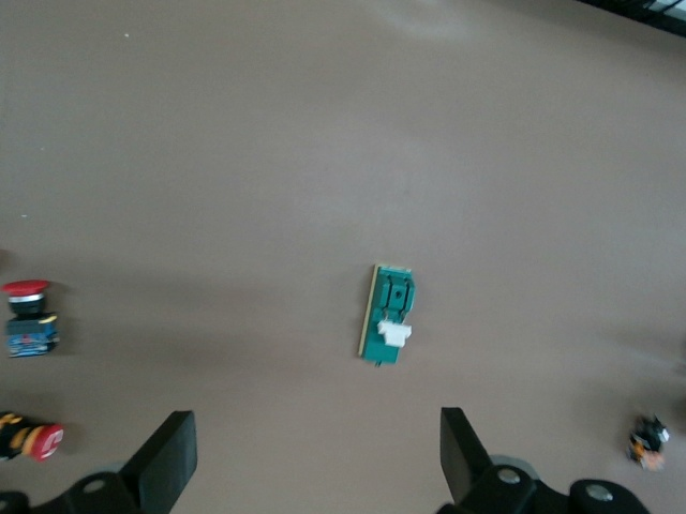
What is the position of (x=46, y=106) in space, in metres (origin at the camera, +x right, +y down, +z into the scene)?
(-0.322, -0.167, 0.442)

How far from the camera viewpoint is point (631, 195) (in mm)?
597

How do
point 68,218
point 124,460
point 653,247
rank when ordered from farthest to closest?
point 653,247 > point 124,460 > point 68,218

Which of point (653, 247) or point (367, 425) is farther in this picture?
point (653, 247)

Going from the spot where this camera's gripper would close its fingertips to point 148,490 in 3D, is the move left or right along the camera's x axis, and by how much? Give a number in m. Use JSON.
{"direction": "left", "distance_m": 0.045}

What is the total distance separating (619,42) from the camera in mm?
567

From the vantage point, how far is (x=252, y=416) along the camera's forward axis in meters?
0.52

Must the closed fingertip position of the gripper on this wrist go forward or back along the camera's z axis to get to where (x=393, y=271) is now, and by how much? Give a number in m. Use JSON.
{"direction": "forward", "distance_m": 0.355}

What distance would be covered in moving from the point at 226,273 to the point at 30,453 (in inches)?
10.97

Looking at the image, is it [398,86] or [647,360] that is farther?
[647,360]

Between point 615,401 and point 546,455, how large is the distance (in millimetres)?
138

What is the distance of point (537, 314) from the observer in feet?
1.92

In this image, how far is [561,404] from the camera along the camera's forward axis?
608mm

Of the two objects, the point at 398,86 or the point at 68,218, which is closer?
the point at 68,218

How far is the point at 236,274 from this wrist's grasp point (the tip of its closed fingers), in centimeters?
35.9

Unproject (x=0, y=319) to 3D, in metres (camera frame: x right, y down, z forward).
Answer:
(-0.380, 0.064, 0.453)

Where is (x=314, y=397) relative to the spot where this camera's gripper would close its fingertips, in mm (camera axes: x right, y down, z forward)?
(-30, 113, 369)

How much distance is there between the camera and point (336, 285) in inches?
20.63

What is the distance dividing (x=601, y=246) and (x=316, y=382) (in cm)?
44.8

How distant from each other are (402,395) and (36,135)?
529 millimetres

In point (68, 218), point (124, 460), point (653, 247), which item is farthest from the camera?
point (653, 247)

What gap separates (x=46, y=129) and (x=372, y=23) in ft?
1.27

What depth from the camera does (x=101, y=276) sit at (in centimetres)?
46.9

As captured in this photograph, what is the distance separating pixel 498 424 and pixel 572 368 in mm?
138

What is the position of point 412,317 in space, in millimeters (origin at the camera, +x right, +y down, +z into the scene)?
(87, 74, 548)

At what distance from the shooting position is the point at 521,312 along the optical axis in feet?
1.90

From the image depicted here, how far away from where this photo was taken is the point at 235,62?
475mm
